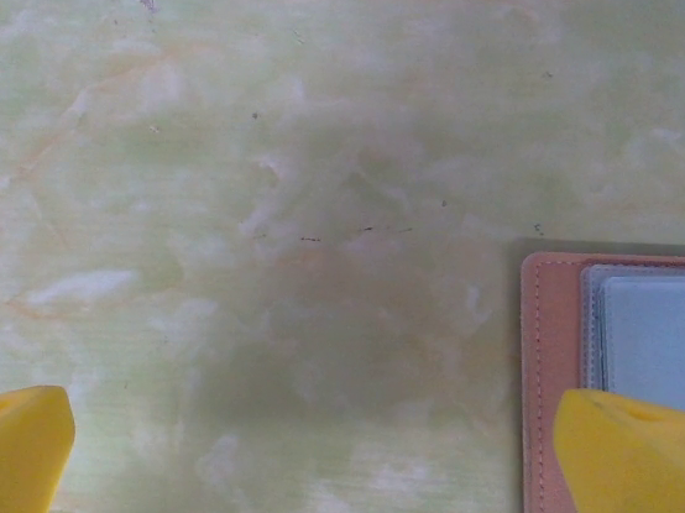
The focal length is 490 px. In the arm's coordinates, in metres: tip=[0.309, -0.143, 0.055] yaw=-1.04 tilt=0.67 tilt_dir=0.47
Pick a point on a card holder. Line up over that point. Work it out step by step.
Card holder: pixel (548, 367)
Spot straight below the gripper: (305, 359)
Error right in the picture ≈ 0.068 m
Error up in the picture ≈ -0.002 m
Picture right, in the arm's axes = (cos(yaw), sin(yaw)) = (cos(-1.04), sin(-1.04)) = (0.506, -0.862)
Picture up, in the arm's axes = (-sin(yaw), cos(yaw)) = (0.862, 0.506)
Move = error right × picture right + error up × picture up = 0.068 × (0.506, -0.862) + (-0.002) × (0.862, 0.506) = (0.033, -0.060) m
New position = tip + move = (0.309, -0.143) + (0.033, -0.060) = (0.342, -0.203) m
Distance to move = √(0.033² + (-0.060)²) = 0.068 m
Lined up before moving (within 0.02 m)? 0.068 ≥ 0.02, so no
